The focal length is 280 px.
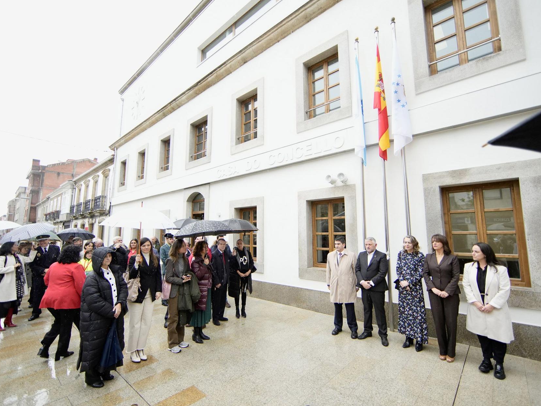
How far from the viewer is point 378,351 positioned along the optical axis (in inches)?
167

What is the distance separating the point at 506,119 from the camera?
4.31m

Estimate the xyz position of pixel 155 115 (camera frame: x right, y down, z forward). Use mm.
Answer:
(-5276, -4049, 12782)

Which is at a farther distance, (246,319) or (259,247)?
(259,247)

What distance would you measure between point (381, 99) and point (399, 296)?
3.59 m

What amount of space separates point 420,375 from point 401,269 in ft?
4.83

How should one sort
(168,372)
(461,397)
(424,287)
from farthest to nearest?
(424,287) > (168,372) > (461,397)

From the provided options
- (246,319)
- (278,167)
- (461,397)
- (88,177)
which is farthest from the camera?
(88,177)

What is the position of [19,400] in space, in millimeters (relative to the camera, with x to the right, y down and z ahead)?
(-2772, 2179, 3113)

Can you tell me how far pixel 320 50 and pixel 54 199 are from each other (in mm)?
37187

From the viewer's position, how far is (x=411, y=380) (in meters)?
3.39

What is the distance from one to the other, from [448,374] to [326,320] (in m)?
2.50

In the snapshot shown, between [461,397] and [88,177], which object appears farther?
[88,177]

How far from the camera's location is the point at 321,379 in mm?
3451

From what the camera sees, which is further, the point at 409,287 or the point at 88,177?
the point at 88,177

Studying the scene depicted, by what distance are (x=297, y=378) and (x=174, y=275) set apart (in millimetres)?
2367

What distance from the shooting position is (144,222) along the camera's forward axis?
198 inches

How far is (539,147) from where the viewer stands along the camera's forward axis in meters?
1.55

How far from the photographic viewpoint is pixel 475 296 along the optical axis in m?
3.60

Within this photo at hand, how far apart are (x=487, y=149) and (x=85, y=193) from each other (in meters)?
26.1

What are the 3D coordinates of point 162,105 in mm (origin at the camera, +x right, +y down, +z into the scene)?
(-5049, -4579, 13001)

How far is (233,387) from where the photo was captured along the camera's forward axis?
3310 mm

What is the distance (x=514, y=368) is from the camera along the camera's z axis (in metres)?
3.60
